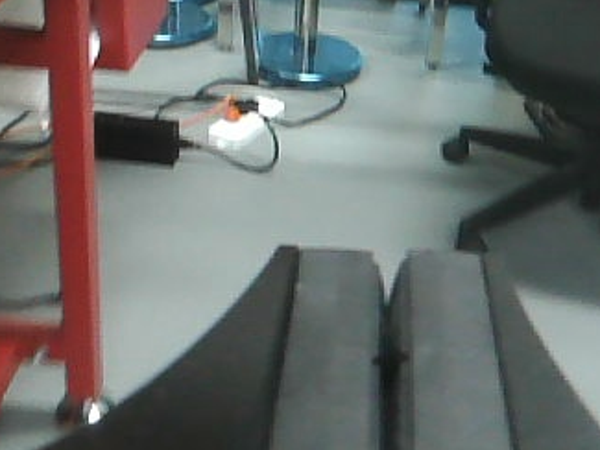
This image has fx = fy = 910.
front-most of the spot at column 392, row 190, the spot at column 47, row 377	The spot at column 47, row 377
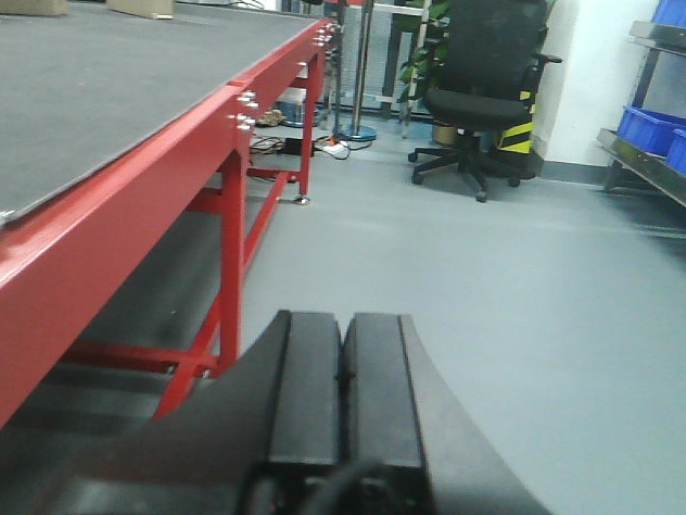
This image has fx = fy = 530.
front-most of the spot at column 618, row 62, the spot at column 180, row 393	The spot at column 180, row 393
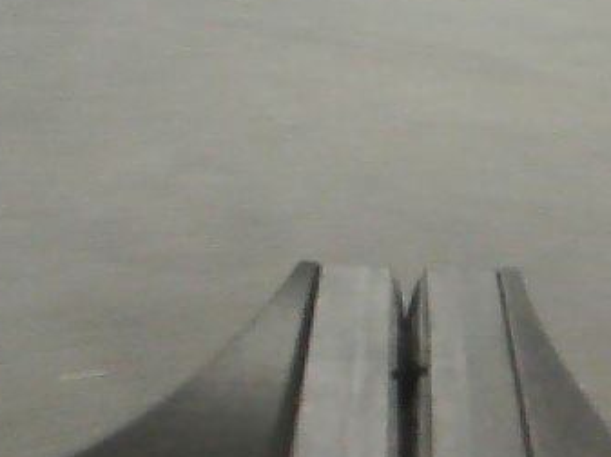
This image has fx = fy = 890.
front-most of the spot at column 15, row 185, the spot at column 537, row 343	The spot at column 537, row 343
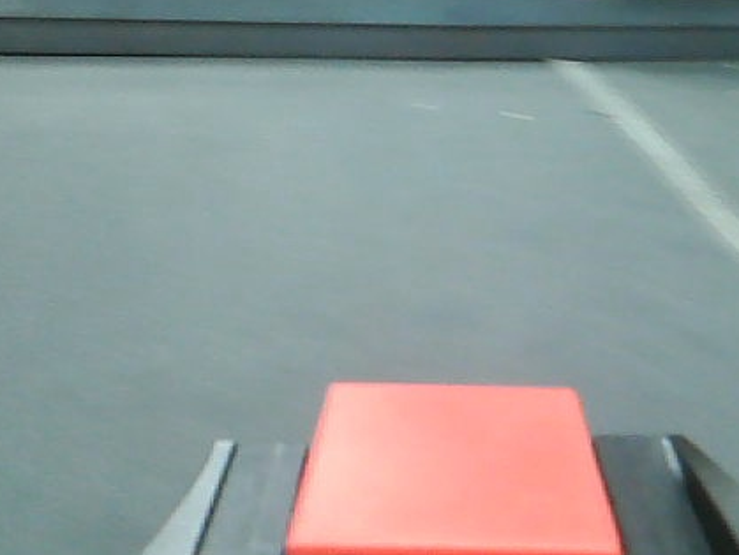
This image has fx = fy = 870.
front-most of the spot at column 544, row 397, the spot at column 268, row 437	The spot at column 544, row 397
